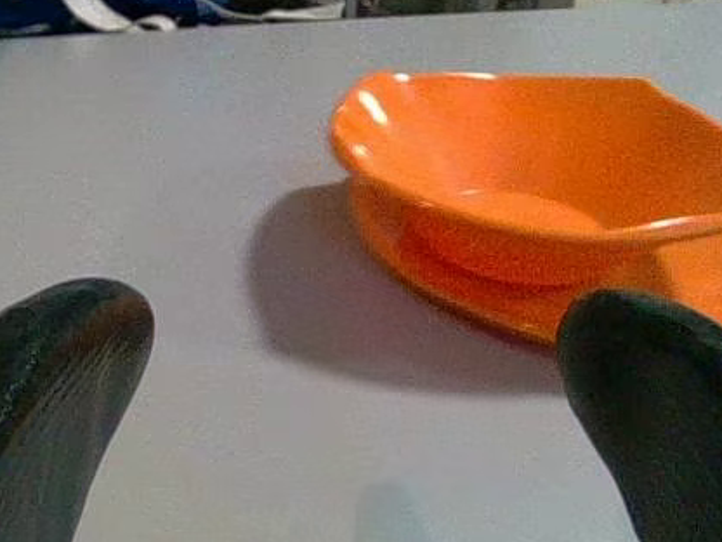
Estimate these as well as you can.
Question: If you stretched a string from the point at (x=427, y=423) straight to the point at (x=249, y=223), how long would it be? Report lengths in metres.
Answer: Roughly 0.151 metres in a straight line.

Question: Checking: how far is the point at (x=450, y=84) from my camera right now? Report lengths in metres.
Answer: Around 0.373 metres.

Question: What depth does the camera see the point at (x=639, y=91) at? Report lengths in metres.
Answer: Depth: 0.364 metres.

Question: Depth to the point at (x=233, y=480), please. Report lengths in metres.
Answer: Depth: 0.207 metres.

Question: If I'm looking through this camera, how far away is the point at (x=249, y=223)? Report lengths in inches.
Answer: Close to 13.5 inches.

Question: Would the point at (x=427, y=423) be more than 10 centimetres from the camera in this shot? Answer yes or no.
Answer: Yes

